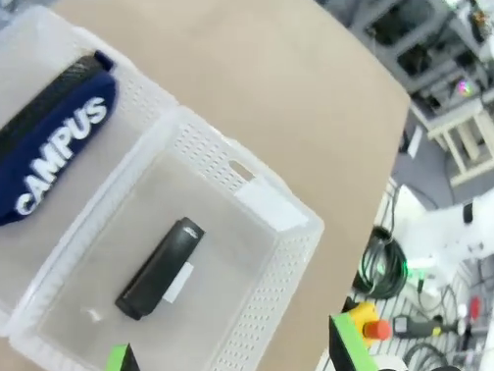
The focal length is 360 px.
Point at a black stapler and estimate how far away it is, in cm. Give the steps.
Pixel: (159, 268)
Edges: (147, 259), (174, 279)
Span in pixels = √((174 − 147)² + (279 − 259)²) = 34 px
Real span ≈ 3.3 cm
Depth = focal length × real span ÷ span in pixels = 360 × 3.3 ÷ 34 = 34.9 cm
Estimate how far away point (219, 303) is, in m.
0.412
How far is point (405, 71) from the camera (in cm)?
196.5
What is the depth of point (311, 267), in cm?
47.9
